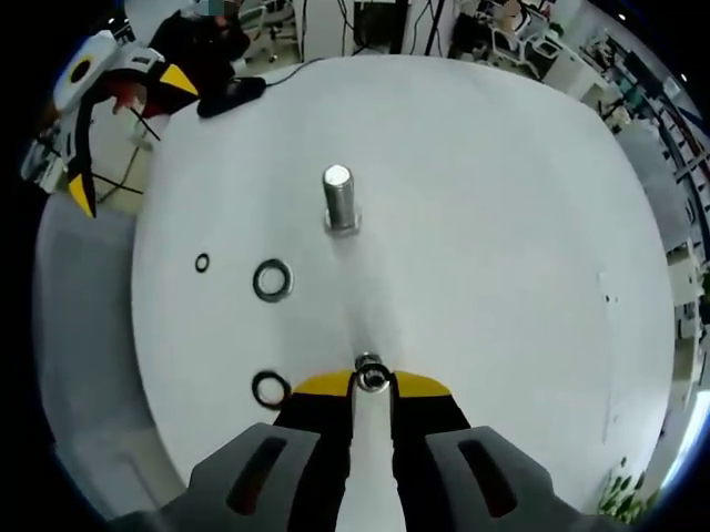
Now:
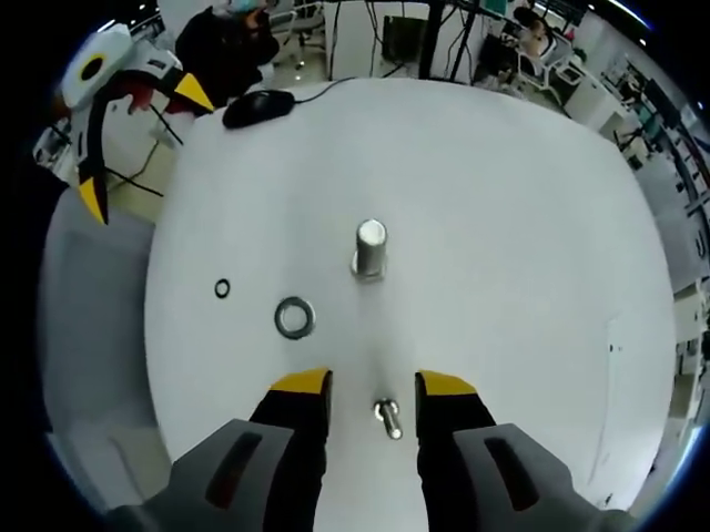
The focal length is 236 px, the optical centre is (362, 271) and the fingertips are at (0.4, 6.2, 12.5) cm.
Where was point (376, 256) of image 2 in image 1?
[347, 205]
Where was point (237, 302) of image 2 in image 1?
[216, 274]
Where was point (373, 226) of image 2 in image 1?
[338, 170]
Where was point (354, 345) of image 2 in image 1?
[333, 301]
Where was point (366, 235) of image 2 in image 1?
[332, 178]
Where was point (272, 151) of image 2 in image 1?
[245, 131]
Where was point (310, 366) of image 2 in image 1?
[292, 330]
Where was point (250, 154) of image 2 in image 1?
[224, 138]
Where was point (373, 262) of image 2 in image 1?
[345, 212]
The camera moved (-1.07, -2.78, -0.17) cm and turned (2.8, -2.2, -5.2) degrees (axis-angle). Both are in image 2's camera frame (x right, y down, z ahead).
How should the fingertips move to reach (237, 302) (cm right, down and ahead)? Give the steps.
In image 1: (216, 274)
Lens distortion: too large to triangulate
Depth ≈ 18.5 cm
Right of the camera ≈ -11.0 cm
Down from the camera ≈ 2.7 cm
From the fingertips = (right, down, depth) - fingertips = (-11.0, 2.7, 18.5) - (0.4, 6.2, 12.5) = (-11.4, -3.5, 6.0) cm
Between the fingers? no
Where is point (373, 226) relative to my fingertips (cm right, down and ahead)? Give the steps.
In image 1: (338, 170)
Lens distortion: too large to triangulate
Depth ≈ 13.4 cm
Right of the camera = (x - centre x) * depth / focal length = (373 - 362) * 13.4 / 236 = 0.6 cm
Down from the camera = (y - centre y) * depth / focal length = (226 - 271) * 13.4 / 236 = -2.6 cm
From the fingertips = (right, down, depth) - fingertips = (0.6, -2.6, 13.4) - (0.4, 6.2, 12.5) = (0.2, -8.8, 0.9) cm
Between the fingers? no
